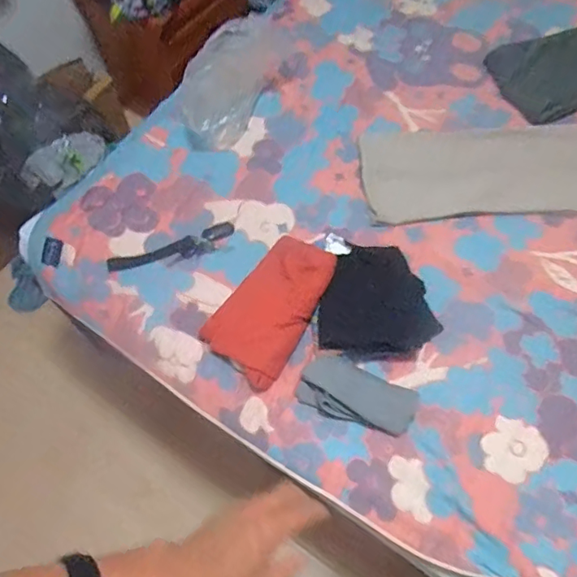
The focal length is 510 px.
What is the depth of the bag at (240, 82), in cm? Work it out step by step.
Edge pixels: (263, 15), (192, 144)
True size ~ 33.2 cm
Size in the image = sqrt((263 - 192)**2 + (144 - 15)**2) = 147 px
Depth = focal length * true size / size in the image = 510 * 33.2 / 147 = 115.2 cm
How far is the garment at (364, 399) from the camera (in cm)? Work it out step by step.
Edge pixels: (302, 369), (411, 423)
True size ~ 20.0 cm
Size in the image = sqrt((411 - 302)**2 + (423 - 369)**2) = 122 px
Depth = focal length * true size / size in the image = 510 * 20.0 / 122 = 83.6 cm
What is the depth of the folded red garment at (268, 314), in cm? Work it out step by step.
Edge pixels: (329, 252), (230, 362)
True size ~ 25.7 cm
Size in the image = sqrt((329 - 230)**2 + (362 - 252)**2) = 148 px
Depth = focal length * true size / size in the image = 510 * 25.7 / 148 = 88.6 cm
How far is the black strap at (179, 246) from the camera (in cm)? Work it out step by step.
Edge pixels: (108, 271), (234, 231)
True size ~ 25.2 cm
Size in the image = sqrt((234 - 108)**2 + (271 - 231)**2) = 132 px
Depth = focal length * true size / size in the image = 510 * 25.2 / 132 = 97.4 cm
